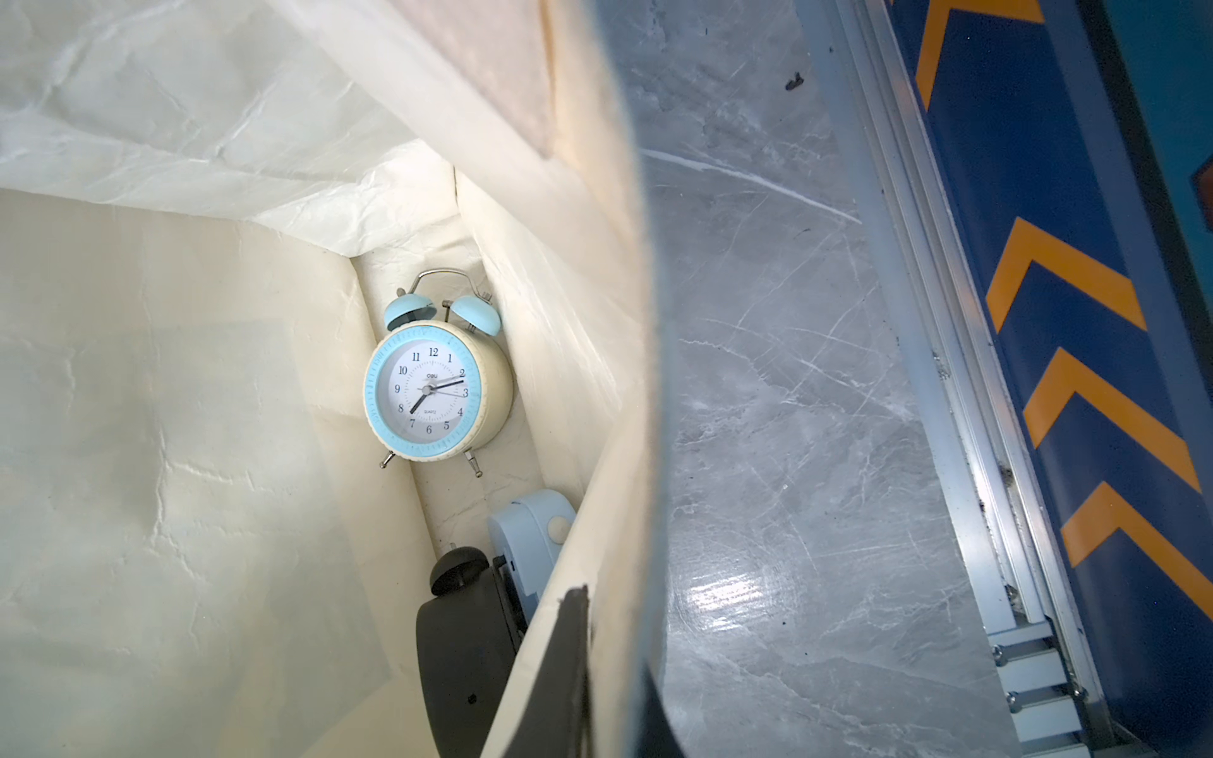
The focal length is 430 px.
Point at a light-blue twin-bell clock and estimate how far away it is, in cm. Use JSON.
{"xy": [440, 380], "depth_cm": 27.5}
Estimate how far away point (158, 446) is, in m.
0.216
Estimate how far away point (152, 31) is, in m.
0.103
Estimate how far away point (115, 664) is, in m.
0.183
